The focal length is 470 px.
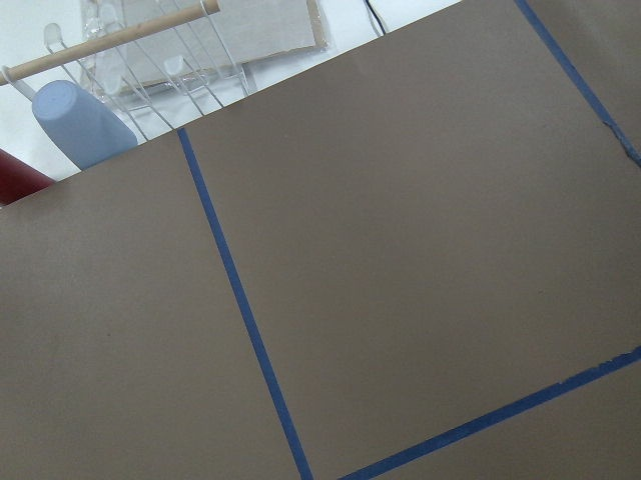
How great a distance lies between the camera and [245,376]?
441mm

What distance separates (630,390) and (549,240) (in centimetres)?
14.3

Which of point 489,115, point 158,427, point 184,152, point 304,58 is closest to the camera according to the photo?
point 158,427

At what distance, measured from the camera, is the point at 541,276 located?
0.429m

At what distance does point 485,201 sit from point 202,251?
0.947 feet

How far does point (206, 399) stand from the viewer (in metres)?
0.440

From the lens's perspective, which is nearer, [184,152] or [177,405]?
[177,405]

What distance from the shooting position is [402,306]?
1.441 feet

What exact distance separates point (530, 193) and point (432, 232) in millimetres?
102

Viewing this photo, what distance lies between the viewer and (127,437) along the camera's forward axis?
0.440 meters

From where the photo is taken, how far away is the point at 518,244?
1.444 feet

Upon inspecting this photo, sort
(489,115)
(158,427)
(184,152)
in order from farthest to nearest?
1. (184,152)
2. (489,115)
3. (158,427)

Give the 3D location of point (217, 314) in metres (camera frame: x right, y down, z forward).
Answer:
(-0.102, 0.071, 0.462)

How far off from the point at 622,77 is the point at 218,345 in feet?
1.600

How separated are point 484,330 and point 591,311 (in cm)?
9.5

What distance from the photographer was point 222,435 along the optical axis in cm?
42.9

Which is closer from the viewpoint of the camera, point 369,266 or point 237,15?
point 369,266

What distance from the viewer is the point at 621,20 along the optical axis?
490 mm

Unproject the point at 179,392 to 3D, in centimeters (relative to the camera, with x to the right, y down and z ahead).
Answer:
(-13.5, 14.4, 44.5)

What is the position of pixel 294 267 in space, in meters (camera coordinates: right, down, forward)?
(-0.026, 0.025, 0.465)

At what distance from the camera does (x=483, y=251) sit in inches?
17.44

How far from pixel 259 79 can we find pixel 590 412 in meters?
0.529

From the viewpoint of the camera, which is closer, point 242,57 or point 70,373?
point 70,373
